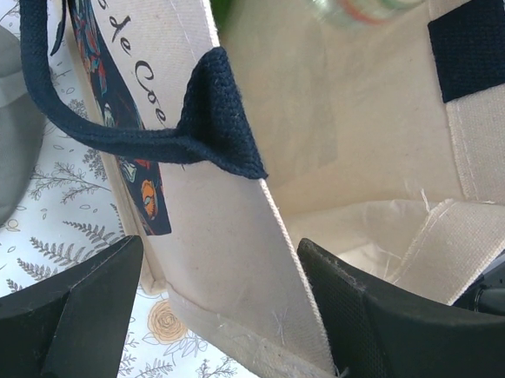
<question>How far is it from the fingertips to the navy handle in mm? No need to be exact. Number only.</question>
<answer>67</answer>
